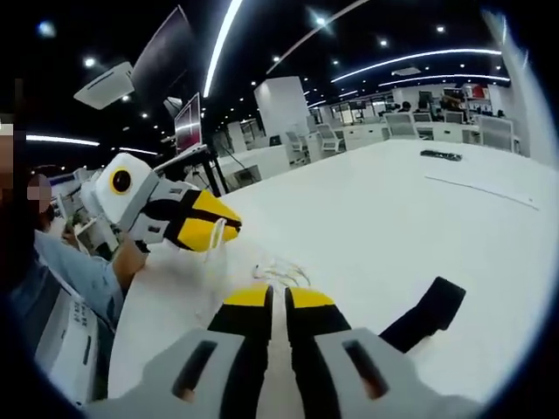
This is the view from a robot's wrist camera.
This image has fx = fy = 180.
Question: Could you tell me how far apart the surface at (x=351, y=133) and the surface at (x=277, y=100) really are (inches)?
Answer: 96.8 in or so.

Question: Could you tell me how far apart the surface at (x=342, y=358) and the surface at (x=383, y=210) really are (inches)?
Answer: 13.2 in or so.

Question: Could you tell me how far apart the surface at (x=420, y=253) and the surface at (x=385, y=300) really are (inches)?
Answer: 3.8 in or so.

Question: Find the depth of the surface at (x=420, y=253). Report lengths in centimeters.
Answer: Around 19.5 cm.

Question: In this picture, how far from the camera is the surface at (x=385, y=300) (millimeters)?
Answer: It's roughly 158 mm from the lens.

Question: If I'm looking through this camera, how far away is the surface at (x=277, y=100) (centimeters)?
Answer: It's roughly 424.3 cm from the lens.

